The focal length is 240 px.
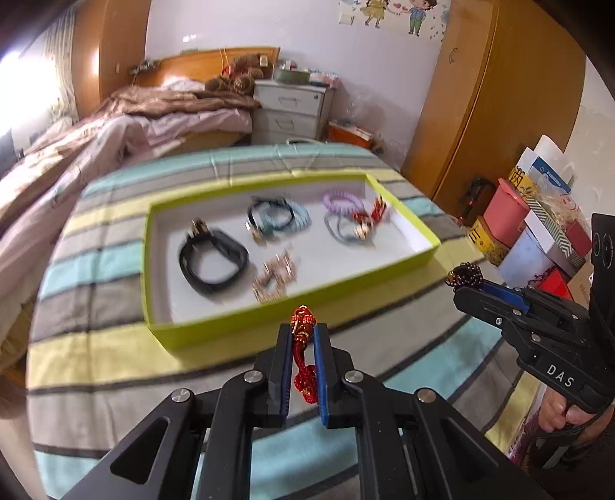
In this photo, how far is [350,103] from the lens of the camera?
4.217 ft

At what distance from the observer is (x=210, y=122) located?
827mm

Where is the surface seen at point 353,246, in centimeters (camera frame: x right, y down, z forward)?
(5.1, -2.4, 24.5)

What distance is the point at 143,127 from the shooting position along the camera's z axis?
56.8 centimetres

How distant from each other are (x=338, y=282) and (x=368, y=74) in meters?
1.675

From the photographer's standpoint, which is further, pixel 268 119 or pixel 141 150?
pixel 268 119

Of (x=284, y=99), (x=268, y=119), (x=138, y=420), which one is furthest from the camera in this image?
(x=268, y=119)

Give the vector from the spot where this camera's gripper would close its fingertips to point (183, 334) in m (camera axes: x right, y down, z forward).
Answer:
(-0.078, 0.007, 0.005)

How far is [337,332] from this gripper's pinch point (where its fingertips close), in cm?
5.6

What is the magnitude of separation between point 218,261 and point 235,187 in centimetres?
9.0

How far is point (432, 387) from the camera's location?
0.152m

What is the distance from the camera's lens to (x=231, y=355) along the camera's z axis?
0.501 ft

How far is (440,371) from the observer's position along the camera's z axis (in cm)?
16.2

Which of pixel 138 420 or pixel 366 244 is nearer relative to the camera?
pixel 138 420

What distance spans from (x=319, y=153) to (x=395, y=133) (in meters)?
1.382

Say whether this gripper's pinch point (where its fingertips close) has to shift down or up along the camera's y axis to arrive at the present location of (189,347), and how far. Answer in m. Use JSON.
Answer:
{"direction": "down", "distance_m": 0.022}

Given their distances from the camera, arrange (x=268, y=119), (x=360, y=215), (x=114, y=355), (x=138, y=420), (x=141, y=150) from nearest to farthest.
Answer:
(x=138, y=420)
(x=114, y=355)
(x=360, y=215)
(x=141, y=150)
(x=268, y=119)

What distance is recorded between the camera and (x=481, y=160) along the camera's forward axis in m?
0.701

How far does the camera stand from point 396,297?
210 millimetres

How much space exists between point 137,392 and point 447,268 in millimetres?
331

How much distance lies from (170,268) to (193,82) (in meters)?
1.851

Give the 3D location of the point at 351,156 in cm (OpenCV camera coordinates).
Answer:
(9.4, -22.6, 43.0)

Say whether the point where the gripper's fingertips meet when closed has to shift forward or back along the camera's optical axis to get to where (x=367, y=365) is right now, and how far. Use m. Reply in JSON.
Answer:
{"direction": "forward", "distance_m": 0.032}

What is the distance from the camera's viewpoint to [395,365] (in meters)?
0.164

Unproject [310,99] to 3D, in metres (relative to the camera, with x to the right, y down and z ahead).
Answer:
(0.027, -0.883, 0.996)

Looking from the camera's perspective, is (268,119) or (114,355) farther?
(268,119)

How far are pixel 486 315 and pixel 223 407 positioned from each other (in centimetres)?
15.6
